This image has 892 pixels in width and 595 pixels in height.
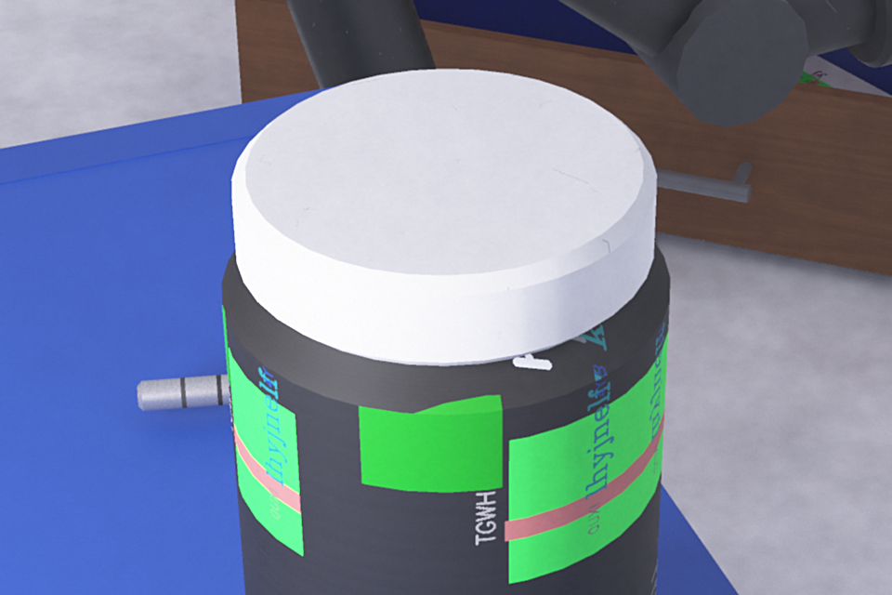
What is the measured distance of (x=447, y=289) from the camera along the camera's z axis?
322 mm

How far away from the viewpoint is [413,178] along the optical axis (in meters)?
0.343

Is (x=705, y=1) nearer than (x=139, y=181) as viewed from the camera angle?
No

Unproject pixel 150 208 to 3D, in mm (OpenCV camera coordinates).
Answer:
(-71, -21, 571)

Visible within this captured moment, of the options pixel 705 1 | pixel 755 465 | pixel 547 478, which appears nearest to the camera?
pixel 547 478

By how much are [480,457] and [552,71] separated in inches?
45.87

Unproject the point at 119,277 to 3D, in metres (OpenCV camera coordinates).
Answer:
(-0.075, -0.005, 0.547)

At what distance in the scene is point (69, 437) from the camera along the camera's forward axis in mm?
497

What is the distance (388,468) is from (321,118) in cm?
5.6

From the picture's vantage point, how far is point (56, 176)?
585mm

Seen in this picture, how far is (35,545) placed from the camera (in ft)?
1.538

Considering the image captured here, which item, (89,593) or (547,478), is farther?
(89,593)

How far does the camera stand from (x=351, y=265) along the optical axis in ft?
1.066

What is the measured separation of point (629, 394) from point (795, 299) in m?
1.149

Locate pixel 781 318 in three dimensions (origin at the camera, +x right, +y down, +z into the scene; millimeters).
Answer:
(206, 13, 1460)

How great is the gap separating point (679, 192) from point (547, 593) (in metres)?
1.161

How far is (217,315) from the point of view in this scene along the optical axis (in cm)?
53.4

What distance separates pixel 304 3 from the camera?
0.958 meters

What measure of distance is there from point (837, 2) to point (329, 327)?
0.756 m

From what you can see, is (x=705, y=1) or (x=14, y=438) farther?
(x=705, y=1)

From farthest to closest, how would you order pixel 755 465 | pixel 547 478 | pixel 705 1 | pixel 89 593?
1. pixel 755 465
2. pixel 705 1
3. pixel 89 593
4. pixel 547 478

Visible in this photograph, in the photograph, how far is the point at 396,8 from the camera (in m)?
0.967

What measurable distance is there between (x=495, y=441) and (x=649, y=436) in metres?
0.032
